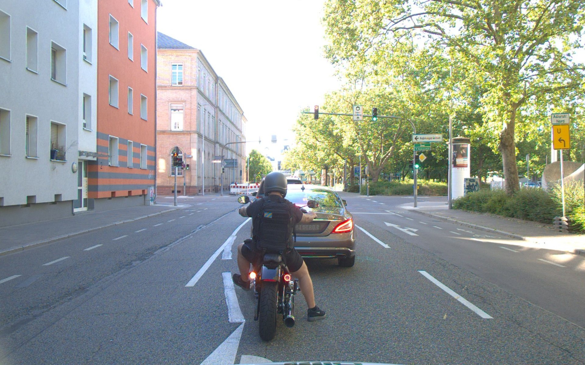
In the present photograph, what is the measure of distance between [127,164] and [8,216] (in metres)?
10.9

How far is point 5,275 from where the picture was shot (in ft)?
27.1

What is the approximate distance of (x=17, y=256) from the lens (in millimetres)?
10405

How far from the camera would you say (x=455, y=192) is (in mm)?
32224

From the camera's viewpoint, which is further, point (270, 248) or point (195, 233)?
point (195, 233)

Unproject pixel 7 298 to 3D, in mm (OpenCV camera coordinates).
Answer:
(-3917, 1537, 6645)

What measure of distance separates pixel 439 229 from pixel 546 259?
6289 millimetres

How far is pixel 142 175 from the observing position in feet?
93.1

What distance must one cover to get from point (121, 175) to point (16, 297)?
61.8 feet

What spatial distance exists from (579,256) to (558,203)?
229 inches

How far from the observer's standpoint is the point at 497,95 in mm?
19271

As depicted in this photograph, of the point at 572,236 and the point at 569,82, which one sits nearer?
the point at 572,236

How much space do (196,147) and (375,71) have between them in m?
28.3

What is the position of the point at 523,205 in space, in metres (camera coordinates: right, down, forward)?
(8.56, 0.92, 18.59)

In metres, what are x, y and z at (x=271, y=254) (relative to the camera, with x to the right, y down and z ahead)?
(-0.26, 0.71, 4.90)

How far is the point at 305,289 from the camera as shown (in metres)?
5.44

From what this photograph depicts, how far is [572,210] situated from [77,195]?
17.9m

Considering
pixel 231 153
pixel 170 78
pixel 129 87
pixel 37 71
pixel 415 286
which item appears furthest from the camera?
pixel 231 153

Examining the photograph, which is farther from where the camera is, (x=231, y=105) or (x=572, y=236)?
(x=231, y=105)

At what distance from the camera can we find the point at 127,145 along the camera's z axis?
84.6 feet

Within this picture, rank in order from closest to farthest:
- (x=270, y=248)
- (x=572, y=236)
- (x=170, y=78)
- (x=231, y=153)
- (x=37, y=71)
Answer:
(x=270, y=248), (x=572, y=236), (x=37, y=71), (x=170, y=78), (x=231, y=153)

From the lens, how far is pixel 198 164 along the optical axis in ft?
160

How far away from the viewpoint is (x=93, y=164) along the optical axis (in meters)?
21.9
